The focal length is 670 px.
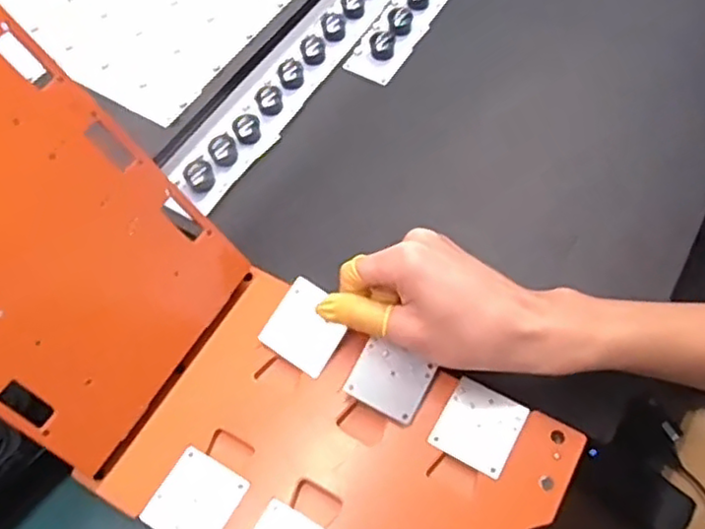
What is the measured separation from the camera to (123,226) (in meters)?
0.387

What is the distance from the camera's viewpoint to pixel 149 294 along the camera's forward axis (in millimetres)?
399

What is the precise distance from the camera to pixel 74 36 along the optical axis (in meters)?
0.601

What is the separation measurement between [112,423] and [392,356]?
168mm

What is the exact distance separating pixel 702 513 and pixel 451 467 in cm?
68.5

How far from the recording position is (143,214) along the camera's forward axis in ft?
1.292

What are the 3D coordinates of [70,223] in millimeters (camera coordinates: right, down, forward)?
(-155, -23, 368)

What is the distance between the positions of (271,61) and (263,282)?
9.12 inches

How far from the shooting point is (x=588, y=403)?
0.427m

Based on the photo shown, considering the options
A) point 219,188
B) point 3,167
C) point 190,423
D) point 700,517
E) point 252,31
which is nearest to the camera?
point 3,167

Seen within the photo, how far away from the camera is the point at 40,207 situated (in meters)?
0.358

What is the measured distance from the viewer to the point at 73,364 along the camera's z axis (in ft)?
1.212

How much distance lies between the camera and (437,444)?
39.0 cm

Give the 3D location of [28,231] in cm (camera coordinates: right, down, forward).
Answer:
(-17.2, -1.8, 35.4)

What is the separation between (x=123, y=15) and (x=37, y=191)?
32.6 cm

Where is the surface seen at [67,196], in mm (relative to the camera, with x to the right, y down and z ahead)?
(-156, -37, 366)

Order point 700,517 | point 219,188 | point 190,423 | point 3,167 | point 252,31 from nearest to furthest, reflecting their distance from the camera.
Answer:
1. point 3,167
2. point 190,423
3. point 219,188
4. point 252,31
5. point 700,517

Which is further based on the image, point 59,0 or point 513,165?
point 59,0

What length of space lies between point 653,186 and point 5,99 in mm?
449

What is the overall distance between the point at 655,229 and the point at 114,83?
45.2 centimetres

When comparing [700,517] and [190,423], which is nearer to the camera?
[190,423]

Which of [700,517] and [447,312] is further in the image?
[700,517]

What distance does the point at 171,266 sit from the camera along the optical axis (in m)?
0.406
